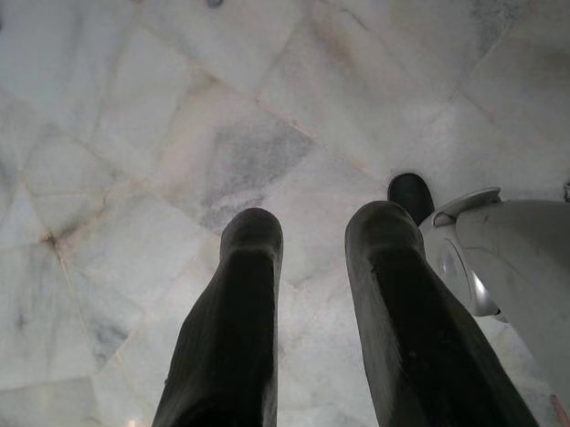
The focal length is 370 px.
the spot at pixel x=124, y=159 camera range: 69.4 cm.
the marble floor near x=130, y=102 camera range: 67.6 cm.
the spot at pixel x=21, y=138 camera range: 73.6 cm.
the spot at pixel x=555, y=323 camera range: 16.5 cm.
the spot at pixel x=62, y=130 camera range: 71.4 cm.
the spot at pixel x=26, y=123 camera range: 72.9 cm.
